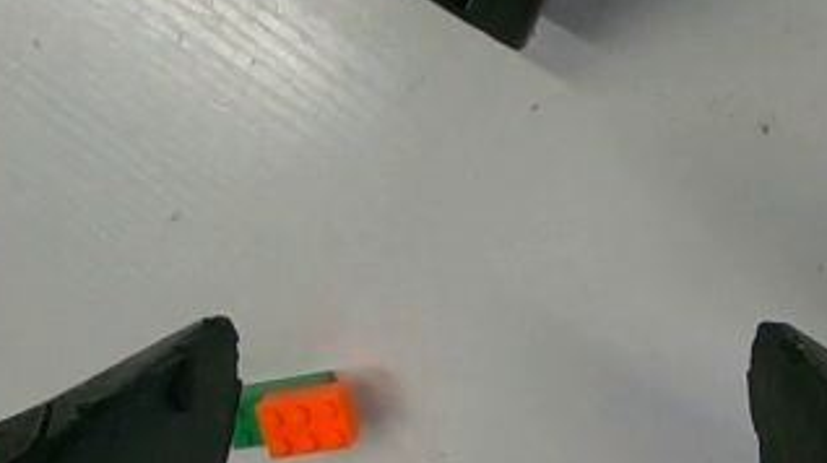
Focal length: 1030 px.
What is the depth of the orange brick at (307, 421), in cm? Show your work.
Physical span ≈ 2.7 cm
Opposite edges: (260, 431), (354, 412)
Span in the image = √((354 − 260)² + (431 − 412)²) = 96 px
Distance = focal length × physical span ÷ span in the image = 1030 × 2.7 ÷ 96 = 29.0 cm
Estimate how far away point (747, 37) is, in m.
0.25
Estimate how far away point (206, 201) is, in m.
0.28
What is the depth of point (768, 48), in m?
0.25
